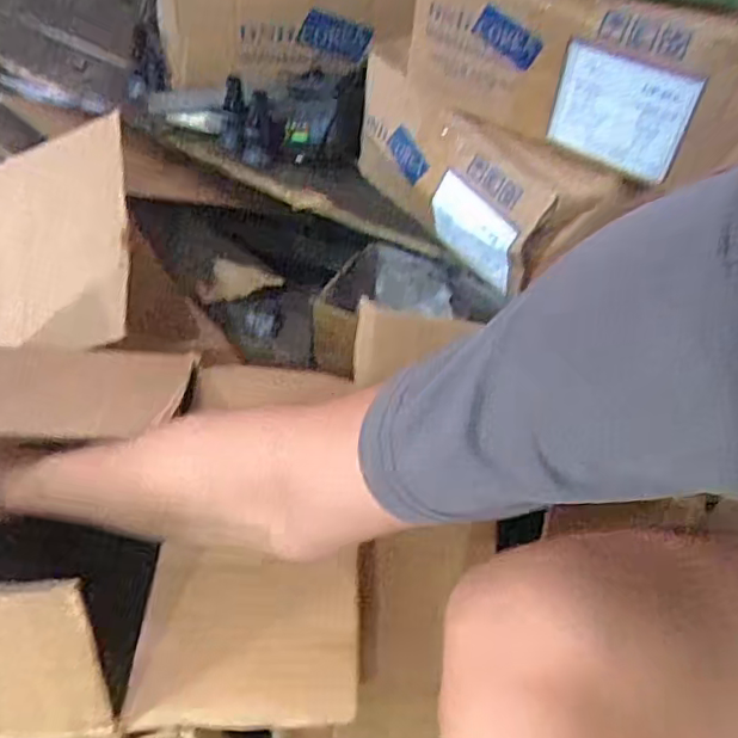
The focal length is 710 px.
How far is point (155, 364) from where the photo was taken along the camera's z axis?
59.9 cm

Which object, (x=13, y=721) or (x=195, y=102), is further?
(x=195, y=102)

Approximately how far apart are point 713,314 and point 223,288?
0.620 metres

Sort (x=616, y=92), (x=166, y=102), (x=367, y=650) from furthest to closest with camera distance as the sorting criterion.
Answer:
(x=166, y=102), (x=616, y=92), (x=367, y=650)

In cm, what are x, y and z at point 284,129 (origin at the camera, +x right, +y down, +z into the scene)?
(-8.8, -25.0, 74.6)

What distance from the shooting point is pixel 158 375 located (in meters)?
0.587

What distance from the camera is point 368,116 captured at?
69.3 cm

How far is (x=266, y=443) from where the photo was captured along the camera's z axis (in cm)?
37.2

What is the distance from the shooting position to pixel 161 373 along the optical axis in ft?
1.934

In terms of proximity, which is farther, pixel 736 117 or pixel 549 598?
pixel 736 117

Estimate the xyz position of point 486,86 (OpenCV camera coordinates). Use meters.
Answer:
(0.096, -0.231, 0.585)

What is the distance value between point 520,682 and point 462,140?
1.444 ft

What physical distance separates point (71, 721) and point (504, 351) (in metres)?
0.324

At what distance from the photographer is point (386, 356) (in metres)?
0.519

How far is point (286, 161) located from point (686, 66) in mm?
412

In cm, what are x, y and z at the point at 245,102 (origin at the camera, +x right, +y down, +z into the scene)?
(-12.9, -27.8, 74.4)

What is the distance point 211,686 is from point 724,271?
365 millimetres

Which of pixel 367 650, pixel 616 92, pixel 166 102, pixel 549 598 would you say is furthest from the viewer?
pixel 166 102

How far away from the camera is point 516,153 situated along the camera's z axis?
23.19 inches

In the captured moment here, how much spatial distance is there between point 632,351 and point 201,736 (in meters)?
0.333

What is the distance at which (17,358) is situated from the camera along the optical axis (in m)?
0.568

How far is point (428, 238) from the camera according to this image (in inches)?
27.94

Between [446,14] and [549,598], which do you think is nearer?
[549,598]
